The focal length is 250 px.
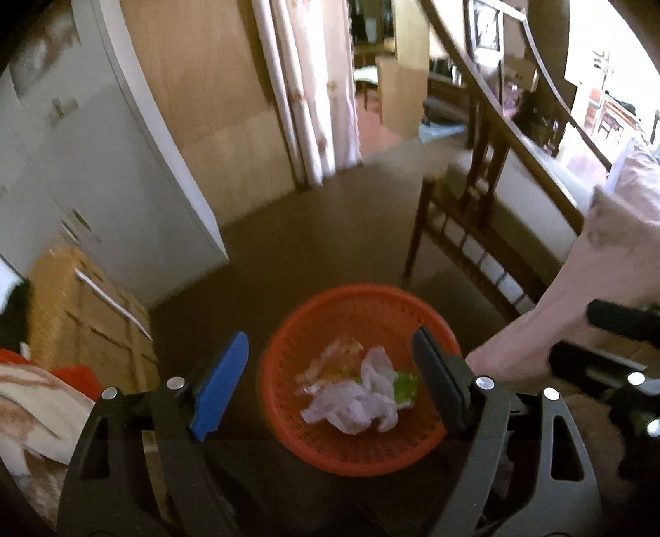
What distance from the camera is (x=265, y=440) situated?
0.622m

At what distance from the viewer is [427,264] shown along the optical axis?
95.2cm

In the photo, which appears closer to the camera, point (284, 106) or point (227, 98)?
point (227, 98)

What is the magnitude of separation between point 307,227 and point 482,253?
0.828m

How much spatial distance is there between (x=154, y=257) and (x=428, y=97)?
1877 mm

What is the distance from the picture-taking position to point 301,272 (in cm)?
103.9

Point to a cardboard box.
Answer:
(83, 310)

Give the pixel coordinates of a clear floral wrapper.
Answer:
(330, 364)

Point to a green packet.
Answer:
[406,384]

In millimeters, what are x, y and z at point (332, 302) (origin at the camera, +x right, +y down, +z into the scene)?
(2, 44, 290)

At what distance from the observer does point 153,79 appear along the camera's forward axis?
636 millimetres

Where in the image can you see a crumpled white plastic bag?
(355, 403)

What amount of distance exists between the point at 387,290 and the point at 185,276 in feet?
3.308

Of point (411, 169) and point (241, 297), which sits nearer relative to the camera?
point (241, 297)

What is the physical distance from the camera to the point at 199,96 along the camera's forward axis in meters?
0.823

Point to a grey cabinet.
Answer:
[103,165]

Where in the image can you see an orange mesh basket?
(363,455)

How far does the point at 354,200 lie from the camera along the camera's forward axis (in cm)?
130.7

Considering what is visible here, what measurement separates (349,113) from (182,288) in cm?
130.7

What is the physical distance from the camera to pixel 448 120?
1.395 m

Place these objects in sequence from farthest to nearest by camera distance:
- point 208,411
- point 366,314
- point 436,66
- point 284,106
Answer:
point 436,66 → point 284,106 → point 366,314 → point 208,411

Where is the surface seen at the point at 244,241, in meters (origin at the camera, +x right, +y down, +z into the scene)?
(-0.421, -0.110, 1.185)

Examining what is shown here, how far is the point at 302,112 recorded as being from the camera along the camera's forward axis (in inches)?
44.31
